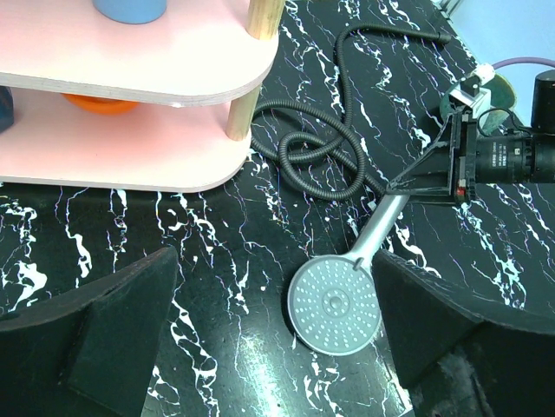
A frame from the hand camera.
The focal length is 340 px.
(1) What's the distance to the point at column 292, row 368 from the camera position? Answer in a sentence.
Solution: The distance from the camera to the point at column 292, row 368 is 38.9 centimetres.
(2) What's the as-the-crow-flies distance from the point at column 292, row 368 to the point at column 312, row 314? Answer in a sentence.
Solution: The straight-line distance between the point at column 292, row 368 and the point at column 312, row 314 is 6.5 centimetres.
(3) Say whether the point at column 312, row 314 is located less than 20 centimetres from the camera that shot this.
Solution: Nope.
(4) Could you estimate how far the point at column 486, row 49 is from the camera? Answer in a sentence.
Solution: The range from the camera to the point at column 486, row 49 is 77.3 centimetres.
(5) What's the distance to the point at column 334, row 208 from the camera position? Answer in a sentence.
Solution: From where the picture was taken, the point at column 334, row 208 is about 49.0 centimetres away.
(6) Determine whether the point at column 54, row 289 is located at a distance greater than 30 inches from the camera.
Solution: Nope.
